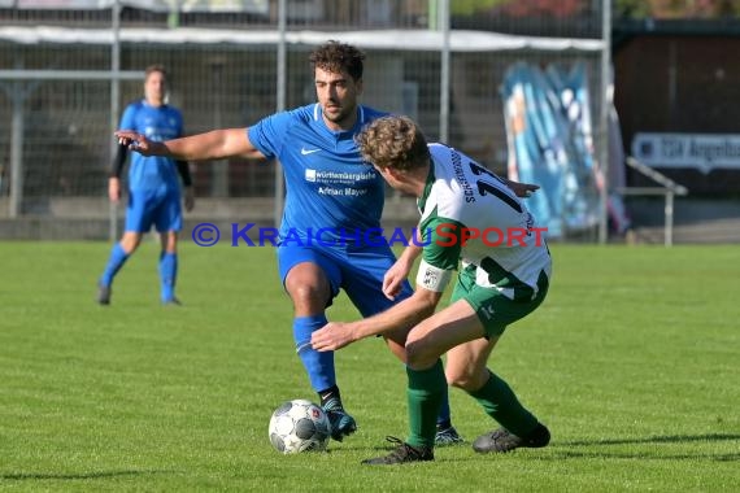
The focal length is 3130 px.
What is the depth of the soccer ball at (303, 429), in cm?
1531.2
